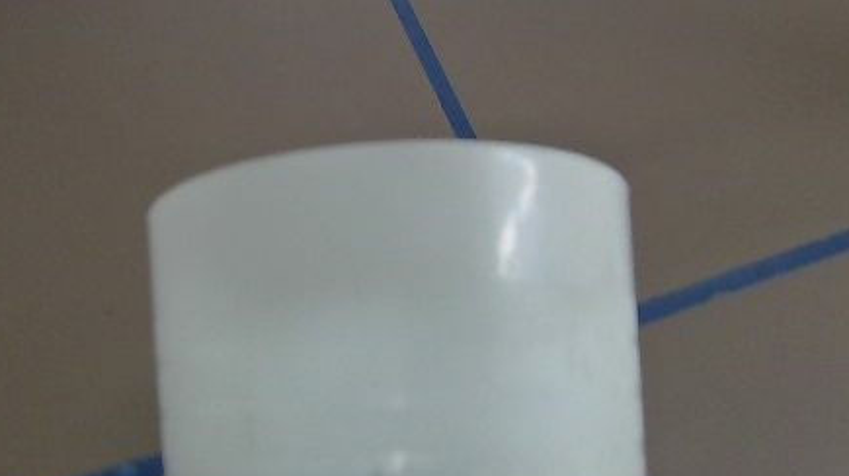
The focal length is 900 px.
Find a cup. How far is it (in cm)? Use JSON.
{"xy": [401, 367], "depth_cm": 9.6}
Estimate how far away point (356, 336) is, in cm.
9.7
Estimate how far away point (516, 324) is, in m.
0.099
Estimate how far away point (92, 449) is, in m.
0.310
